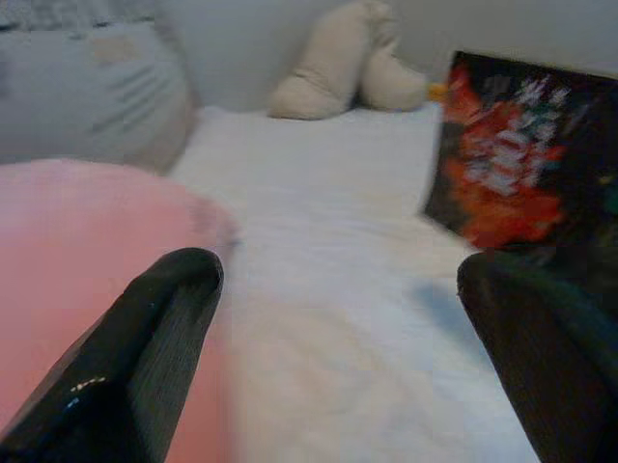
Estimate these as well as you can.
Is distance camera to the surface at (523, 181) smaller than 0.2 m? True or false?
False
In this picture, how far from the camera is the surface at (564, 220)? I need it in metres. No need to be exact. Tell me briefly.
Estimated at 0.27 m.
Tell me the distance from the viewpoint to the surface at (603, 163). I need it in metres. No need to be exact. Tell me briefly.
Somewhere near 0.24 m.
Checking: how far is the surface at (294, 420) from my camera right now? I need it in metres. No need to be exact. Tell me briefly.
Looks like 0.30 m.
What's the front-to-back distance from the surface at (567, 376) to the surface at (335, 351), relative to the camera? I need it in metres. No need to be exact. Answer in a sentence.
It's 0.29 m deeper.
